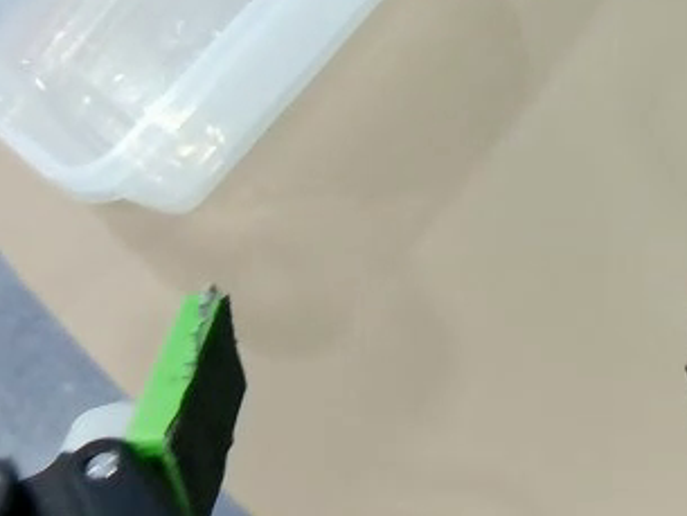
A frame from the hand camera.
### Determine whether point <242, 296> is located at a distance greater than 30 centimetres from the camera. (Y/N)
Y.

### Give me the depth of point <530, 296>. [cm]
41.1

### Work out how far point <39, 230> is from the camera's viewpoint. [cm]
48.8

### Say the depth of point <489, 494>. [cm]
39.2

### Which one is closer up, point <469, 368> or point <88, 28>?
point <469, 368>

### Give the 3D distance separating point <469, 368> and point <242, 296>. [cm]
12.9

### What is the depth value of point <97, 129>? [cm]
48.1

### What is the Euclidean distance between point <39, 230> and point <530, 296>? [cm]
29.8

